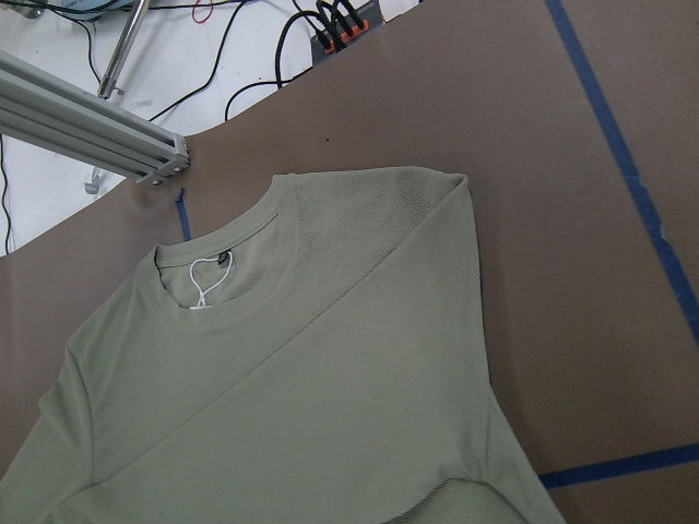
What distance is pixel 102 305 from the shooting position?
58.6 cm

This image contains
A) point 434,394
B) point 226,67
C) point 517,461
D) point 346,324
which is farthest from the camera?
point 226,67

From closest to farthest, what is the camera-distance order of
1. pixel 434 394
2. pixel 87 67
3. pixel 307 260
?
pixel 434 394 → pixel 307 260 → pixel 87 67

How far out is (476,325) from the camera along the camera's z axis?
38.4 centimetres

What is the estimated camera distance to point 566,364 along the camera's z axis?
354mm

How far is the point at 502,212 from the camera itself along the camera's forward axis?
1.280 ft

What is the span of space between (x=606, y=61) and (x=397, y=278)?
0.743ft

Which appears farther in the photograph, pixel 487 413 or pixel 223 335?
pixel 223 335

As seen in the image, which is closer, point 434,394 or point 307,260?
point 434,394

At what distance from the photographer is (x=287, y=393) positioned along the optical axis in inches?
17.80

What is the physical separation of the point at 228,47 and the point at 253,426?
515mm

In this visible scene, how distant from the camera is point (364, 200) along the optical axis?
1.468 ft

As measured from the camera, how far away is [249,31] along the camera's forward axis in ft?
2.254

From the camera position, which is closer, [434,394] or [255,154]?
[434,394]

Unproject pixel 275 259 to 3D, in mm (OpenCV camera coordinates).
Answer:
(-72, -1, 482)

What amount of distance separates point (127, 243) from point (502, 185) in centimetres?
42.2

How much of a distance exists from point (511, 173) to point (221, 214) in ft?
0.953

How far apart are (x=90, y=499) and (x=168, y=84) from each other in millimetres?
559

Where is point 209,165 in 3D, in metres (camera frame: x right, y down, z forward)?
(-0.151, -0.101, 0.537)

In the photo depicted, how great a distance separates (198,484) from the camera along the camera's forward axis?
0.482 meters

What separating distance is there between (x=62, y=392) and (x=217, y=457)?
248 mm

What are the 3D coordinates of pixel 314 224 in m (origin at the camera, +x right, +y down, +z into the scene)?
(-0.034, -0.033, 0.468)

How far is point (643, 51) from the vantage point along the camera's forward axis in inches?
14.22
